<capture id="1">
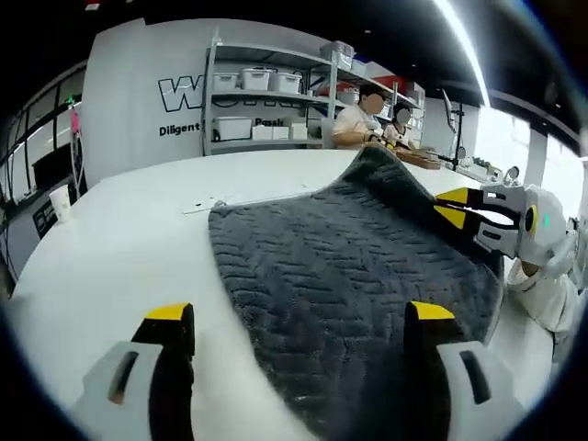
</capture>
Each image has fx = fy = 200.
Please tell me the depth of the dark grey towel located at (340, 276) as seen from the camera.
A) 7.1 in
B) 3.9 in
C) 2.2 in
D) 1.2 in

A)

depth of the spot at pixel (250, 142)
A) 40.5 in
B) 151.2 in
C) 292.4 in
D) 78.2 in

D)

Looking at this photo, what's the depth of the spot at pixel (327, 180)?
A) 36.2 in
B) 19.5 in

B)

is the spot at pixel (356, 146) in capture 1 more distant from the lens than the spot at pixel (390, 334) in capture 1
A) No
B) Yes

B)

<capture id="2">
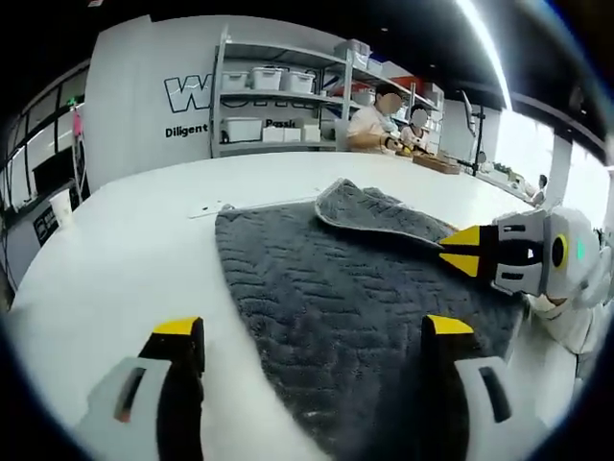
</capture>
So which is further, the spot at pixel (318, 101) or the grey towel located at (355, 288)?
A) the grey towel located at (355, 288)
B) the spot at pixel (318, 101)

B)

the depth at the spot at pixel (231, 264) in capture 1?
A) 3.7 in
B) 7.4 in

B)

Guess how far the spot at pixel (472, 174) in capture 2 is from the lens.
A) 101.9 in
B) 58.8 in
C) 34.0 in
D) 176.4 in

B)

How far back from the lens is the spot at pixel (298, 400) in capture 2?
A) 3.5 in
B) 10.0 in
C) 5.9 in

A)

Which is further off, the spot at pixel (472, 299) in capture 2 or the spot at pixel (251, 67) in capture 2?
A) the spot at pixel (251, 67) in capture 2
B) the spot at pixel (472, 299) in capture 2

A)

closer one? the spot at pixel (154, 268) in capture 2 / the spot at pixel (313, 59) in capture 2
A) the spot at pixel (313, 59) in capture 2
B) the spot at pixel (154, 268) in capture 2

B)

